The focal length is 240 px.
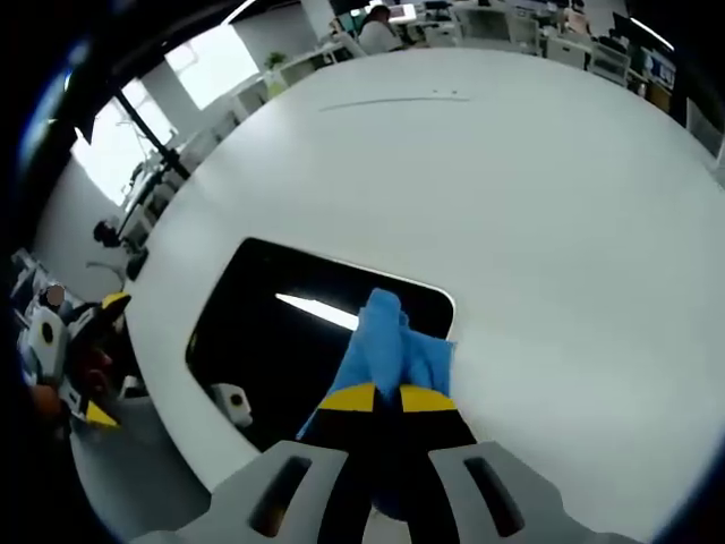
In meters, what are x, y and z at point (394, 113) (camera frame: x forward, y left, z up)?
(0.294, -0.027, 0.241)

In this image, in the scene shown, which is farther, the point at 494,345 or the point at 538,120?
the point at 538,120

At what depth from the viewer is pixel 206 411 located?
15.7 cm

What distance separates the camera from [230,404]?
15.1 cm

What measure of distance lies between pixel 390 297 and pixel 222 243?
25.1 centimetres

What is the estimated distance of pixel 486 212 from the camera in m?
0.173

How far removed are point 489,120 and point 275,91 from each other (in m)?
3.918

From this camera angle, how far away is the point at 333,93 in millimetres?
441

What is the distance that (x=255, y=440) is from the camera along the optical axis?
132mm

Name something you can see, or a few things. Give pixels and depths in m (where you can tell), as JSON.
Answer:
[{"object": "round white table", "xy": [510, 193], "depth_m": 0.175}, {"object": "dark rectangular mirror", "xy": [272, 329]}, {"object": "blue cleaning cloth", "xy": [391, 351], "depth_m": 0.110}, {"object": "ceiling light strip", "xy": [317, 309], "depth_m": 0.168}]

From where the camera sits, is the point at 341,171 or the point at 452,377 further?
the point at 341,171

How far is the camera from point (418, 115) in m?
0.276

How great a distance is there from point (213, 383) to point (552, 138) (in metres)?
0.447

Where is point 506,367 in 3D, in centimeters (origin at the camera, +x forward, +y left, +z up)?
(12.0, -7.7, -5.4)

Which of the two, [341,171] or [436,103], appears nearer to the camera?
[341,171]

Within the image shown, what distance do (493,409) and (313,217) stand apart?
219 millimetres

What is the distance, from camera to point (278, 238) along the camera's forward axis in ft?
0.742

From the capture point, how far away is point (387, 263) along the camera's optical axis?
176 millimetres
